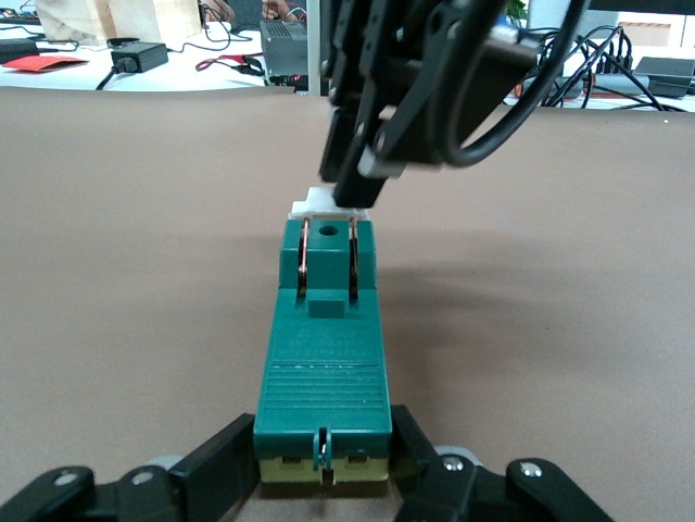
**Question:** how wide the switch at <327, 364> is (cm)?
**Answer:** 4.1 cm

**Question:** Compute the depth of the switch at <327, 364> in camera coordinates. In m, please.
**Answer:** 0.145 m

